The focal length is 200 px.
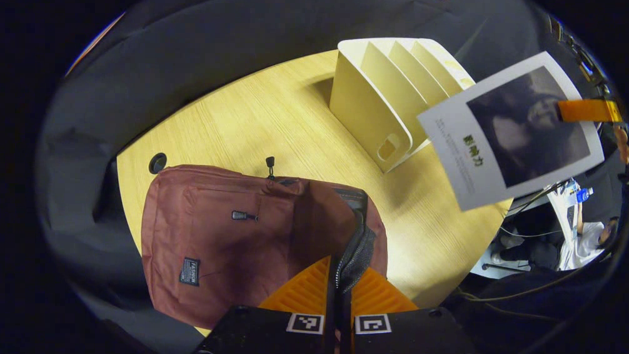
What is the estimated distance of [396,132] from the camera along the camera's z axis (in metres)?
0.30

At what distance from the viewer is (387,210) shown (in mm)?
376

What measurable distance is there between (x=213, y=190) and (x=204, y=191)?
0.01 meters

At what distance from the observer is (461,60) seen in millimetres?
673

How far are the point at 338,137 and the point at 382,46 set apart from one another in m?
0.26

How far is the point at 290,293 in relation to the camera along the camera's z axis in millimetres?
95

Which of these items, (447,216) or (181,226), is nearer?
(181,226)

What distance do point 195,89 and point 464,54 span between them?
3.925 feet

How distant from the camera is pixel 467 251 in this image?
351mm

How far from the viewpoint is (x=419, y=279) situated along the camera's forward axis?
32.5 cm

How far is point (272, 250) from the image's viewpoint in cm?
25.7

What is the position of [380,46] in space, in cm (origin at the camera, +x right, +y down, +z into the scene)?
(13.2, -32.3, 32.8)

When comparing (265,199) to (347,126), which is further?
(347,126)

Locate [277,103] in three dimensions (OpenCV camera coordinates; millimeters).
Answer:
(-94, -203, 453)

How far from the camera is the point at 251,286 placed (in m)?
0.23

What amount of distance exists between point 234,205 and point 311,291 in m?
0.20

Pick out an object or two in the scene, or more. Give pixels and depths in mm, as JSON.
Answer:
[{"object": "wooden table", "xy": [247, 122], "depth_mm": 426}, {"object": "cream bookshelf", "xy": [359, 103], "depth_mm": 345}, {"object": "maroon schoolbag", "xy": [229, 235], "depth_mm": 249}]

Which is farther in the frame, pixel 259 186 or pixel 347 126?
pixel 347 126
